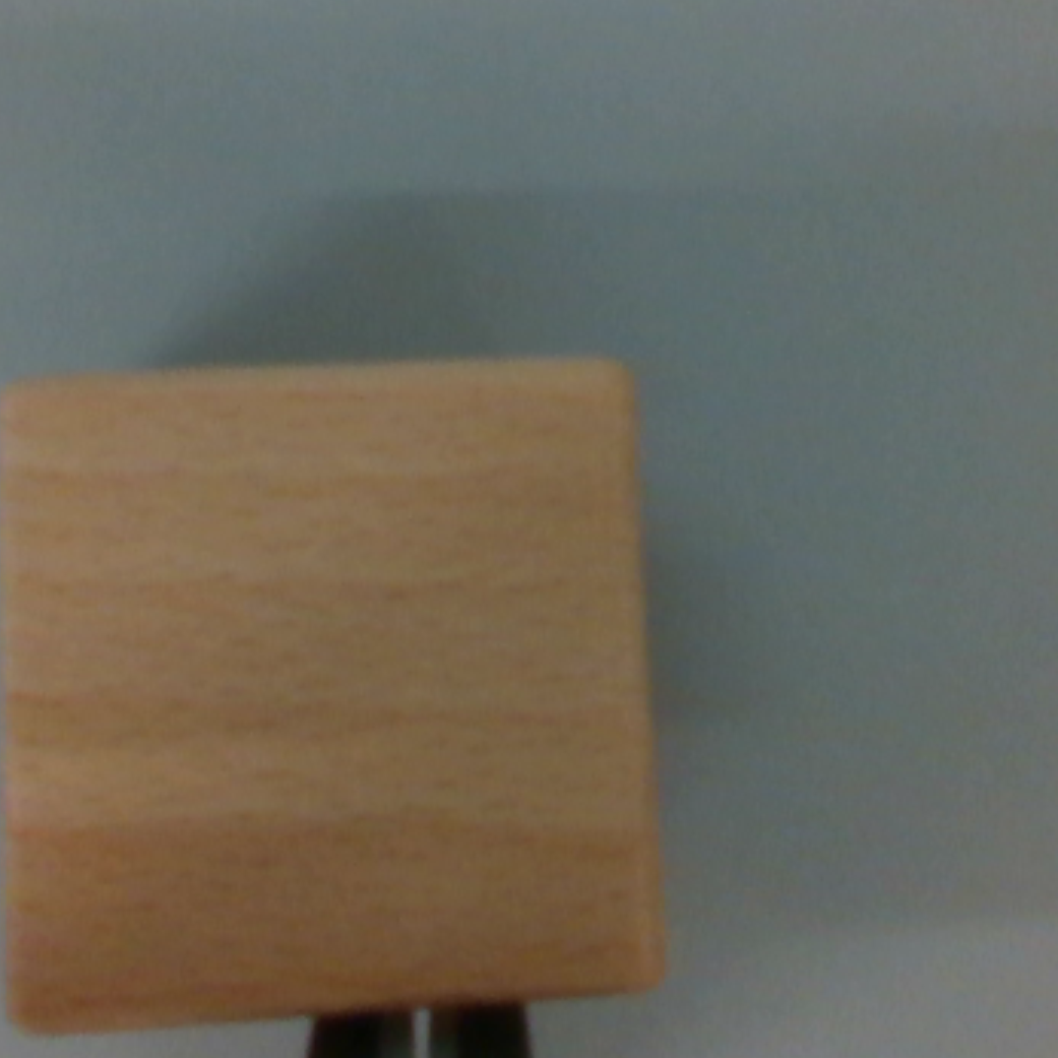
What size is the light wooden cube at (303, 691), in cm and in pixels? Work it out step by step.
Real span ≈ 4.4 cm
Edges: (7, 706), (647, 674)
Span in pixels = √((647 − 7)² + (706 − 674)²) = 641 px
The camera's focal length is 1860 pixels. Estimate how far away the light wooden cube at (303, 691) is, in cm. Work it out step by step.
Distance from the camera = focal length × real span / span in pixels = 1860 × 4.4 / 641 = 12.8 cm
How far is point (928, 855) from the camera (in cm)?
17.4
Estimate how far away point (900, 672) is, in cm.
17.4
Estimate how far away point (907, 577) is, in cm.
17.4
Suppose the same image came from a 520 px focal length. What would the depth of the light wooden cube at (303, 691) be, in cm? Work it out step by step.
Distance from the camera = focal length × real span / span in pixels = 520 × 4.4 / 641 = 3.6 cm
